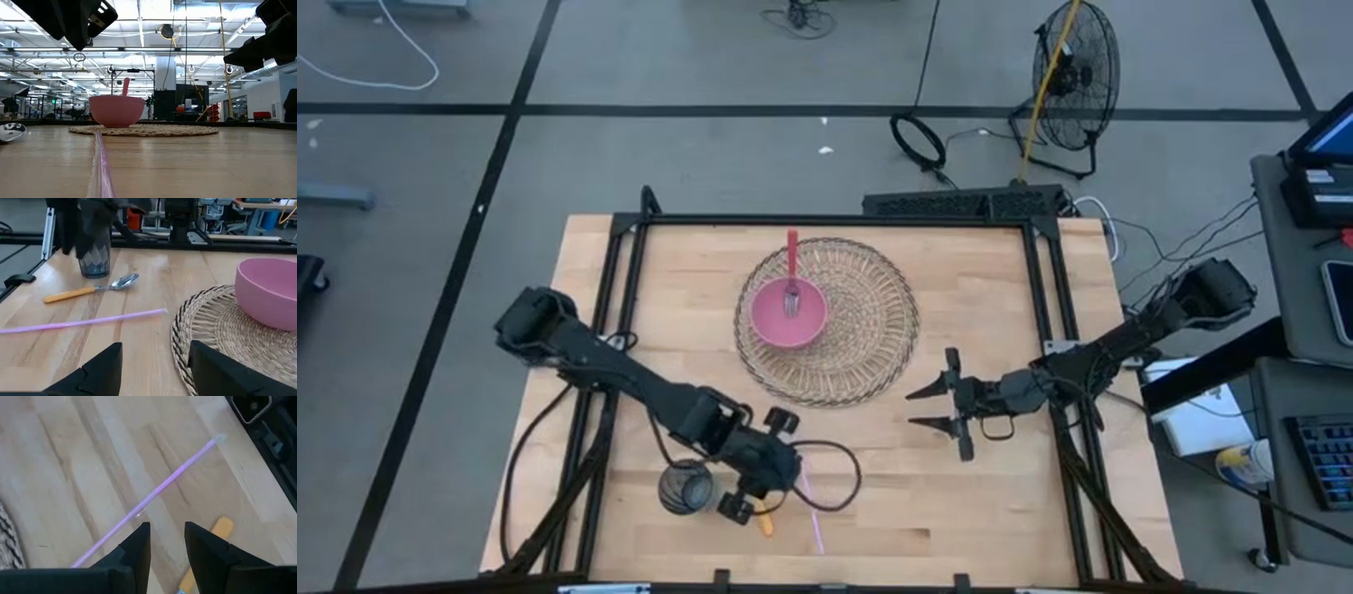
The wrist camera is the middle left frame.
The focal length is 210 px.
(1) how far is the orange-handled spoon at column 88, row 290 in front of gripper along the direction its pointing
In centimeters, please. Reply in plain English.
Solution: Moving straight along its axis, the tool tip reaches the level of the orange-handled spoon at column 88, row 290 after 30 cm.
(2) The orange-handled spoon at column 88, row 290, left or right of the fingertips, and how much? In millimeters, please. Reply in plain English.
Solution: To line the gripper up with the orange-handled spoon at column 88, row 290, it needs to move 101 mm left.
